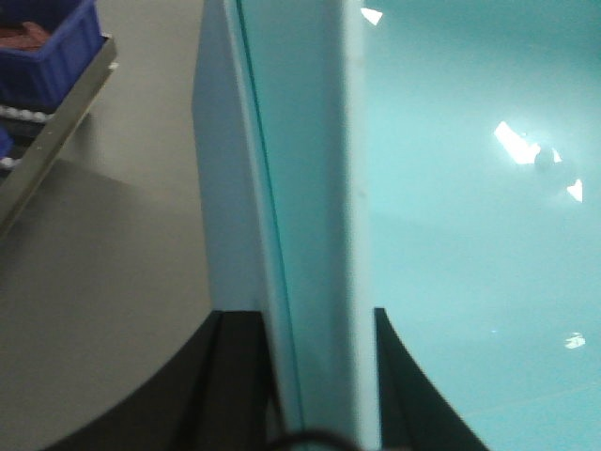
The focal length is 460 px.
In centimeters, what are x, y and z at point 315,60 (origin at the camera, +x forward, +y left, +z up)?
(8.1, -0.5, 2.5)

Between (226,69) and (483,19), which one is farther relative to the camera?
(483,19)

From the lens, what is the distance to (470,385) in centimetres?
20.2

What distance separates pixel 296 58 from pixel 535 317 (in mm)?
183

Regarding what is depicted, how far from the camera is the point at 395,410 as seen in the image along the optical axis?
7.2cm

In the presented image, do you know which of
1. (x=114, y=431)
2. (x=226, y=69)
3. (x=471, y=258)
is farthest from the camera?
(x=471, y=258)

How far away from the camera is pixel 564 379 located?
0.217m

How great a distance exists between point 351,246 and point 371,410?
2.5cm

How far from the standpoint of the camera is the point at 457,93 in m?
0.216

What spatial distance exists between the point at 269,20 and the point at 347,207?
57 millimetres

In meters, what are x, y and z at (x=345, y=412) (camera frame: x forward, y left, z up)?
(0.075, -0.009, -0.033)

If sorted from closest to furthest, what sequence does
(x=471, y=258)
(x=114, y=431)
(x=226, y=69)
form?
(x=114, y=431), (x=226, y=69), (x=471, y=258)

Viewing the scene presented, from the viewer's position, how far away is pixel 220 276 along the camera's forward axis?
187 mm

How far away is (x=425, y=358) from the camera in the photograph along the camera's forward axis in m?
0.194

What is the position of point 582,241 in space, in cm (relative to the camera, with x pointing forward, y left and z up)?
(22.9, -14.3, -1.8)

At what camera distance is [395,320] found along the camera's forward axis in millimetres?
197

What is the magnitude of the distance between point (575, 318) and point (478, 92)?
0.378 ft

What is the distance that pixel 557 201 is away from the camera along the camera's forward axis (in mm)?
226

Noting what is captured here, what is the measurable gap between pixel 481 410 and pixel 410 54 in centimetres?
16.0

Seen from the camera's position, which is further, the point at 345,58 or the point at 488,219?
the point at 488,219

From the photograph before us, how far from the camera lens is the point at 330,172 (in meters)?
0.077

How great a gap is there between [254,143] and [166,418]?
64 millimetres
